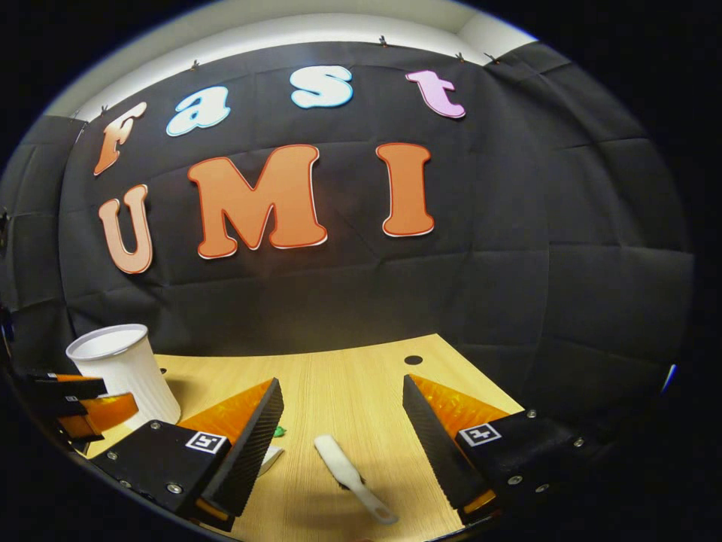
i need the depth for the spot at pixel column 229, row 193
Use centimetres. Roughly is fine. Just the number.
48
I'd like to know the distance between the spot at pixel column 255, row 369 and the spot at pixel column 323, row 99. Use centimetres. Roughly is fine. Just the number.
88
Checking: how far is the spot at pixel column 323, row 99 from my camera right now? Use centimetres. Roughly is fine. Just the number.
52
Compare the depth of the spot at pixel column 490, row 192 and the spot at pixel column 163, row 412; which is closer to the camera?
spot at pixel column 163, row 412
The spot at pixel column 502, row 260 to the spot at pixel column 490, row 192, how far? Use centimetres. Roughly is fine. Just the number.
26
